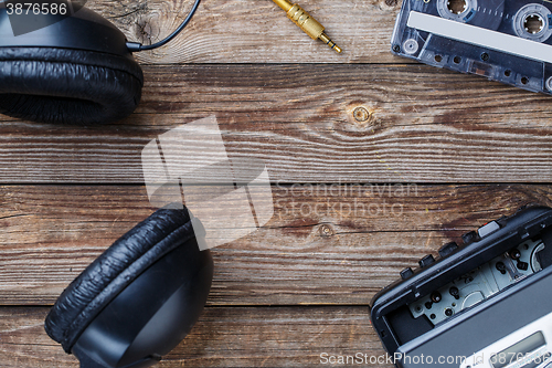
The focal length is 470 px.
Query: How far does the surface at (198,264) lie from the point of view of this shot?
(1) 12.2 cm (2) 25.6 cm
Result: (2)
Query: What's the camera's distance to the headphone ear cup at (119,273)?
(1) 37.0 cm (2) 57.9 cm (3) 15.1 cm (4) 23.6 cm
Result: (4)
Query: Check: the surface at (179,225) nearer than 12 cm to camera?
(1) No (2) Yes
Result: (1)
